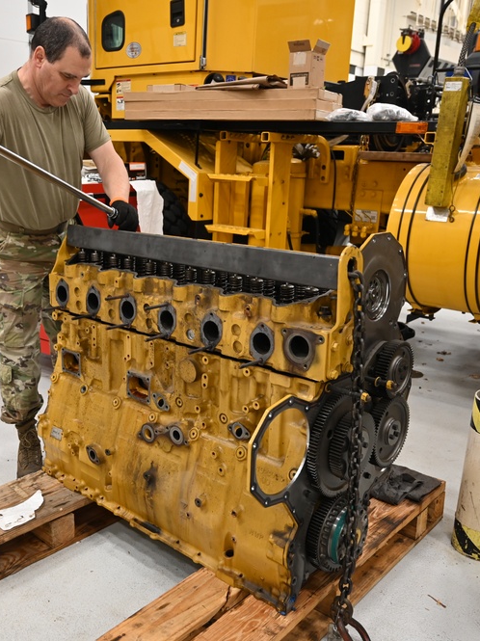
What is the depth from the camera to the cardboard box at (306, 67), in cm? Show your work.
Edges: (307, 39), (307, 87)
True size across the view ≈ 29.2 cm
Size in the image = 87 - 39 = 48 px
Focal length ≈ 640 px
Distance = focal length × true size / size in the image = 640 × 29.2 / 48 = 389.3 cm
